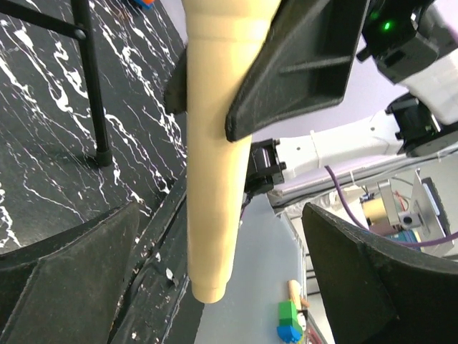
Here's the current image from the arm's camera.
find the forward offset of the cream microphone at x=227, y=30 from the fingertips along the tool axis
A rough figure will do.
3 cm.
